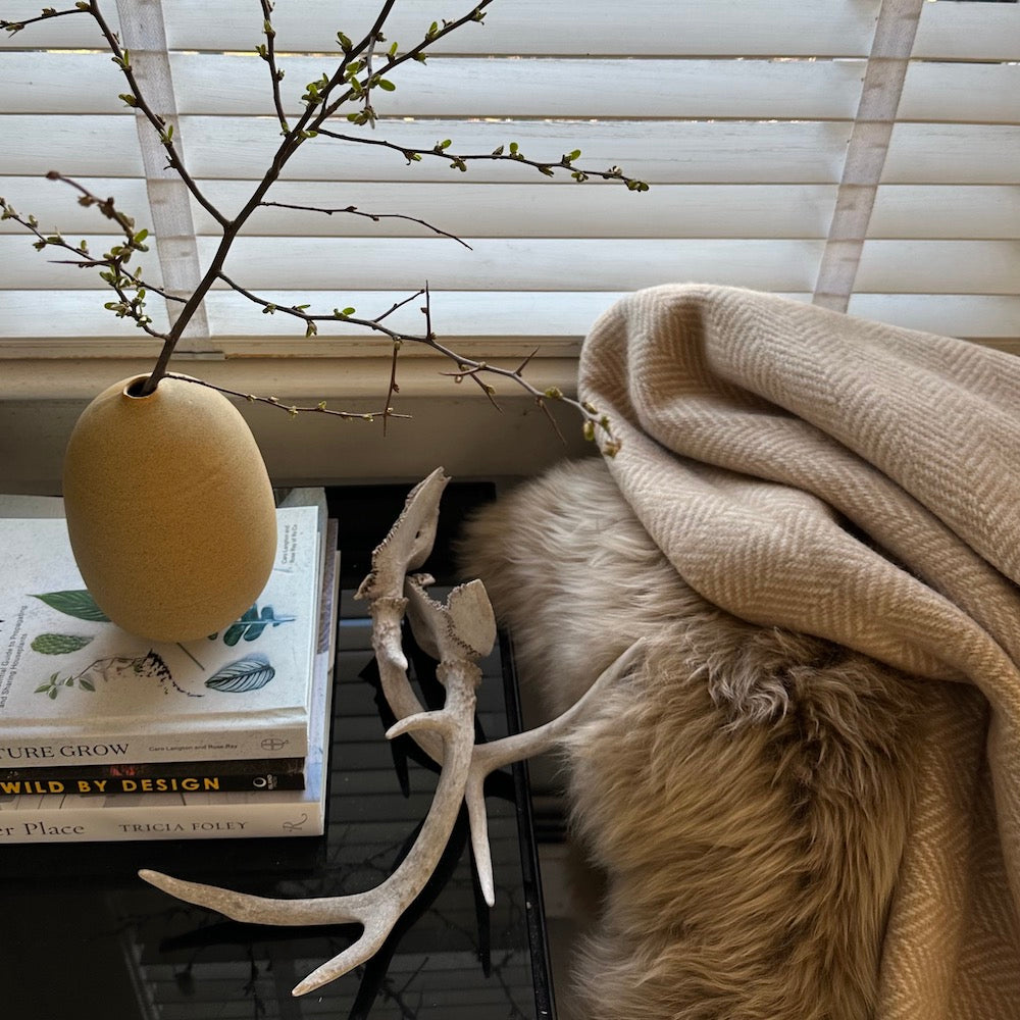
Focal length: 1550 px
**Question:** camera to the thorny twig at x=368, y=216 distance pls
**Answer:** I'd say 1019 millimeters.

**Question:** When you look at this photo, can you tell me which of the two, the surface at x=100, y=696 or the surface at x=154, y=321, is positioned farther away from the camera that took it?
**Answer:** Looks like the surface at x=154, y=321.

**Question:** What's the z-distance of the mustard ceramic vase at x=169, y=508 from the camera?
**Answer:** 984 millimeters, roughly.

